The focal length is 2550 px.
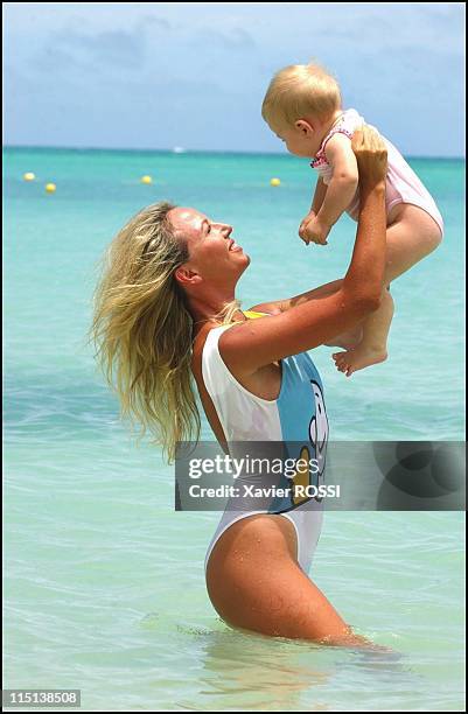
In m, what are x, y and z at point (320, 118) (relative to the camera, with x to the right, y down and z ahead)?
(0.23, -0.64, 6.83)

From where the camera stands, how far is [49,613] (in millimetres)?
8842

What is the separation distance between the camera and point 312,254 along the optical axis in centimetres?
3458

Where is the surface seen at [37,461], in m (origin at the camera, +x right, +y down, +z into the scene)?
(-1.00, 0.53, 13.01)

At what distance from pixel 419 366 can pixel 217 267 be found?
12039 mm

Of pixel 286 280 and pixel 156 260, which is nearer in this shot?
pixel 156 260

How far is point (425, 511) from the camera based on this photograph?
1157cm

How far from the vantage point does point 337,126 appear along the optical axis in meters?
6.75

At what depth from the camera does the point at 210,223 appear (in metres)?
7.11

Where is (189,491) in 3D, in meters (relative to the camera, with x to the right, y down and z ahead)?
(-0.20, 0.60, 11.39)

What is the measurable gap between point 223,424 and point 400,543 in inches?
151

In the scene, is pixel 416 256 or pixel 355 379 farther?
pixel 355 379

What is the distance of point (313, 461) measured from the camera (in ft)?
23.2

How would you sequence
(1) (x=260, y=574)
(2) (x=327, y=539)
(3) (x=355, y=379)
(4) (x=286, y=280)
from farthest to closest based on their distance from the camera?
(4) (x=286, y=280) → (3) (x=355, y=379) → (2) (x=327, y=539) → (1) (x=260, y=574)

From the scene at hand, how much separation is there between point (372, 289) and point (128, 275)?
81 cm

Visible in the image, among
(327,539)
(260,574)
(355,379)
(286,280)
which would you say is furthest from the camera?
(286,280)

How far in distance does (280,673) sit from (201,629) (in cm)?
119

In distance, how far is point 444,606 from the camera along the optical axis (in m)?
9.29

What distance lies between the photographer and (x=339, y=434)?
14.4 metres

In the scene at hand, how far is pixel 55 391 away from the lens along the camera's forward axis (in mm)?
16354

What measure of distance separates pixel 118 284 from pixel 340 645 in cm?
118

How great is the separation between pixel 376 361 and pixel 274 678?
3.11 feet
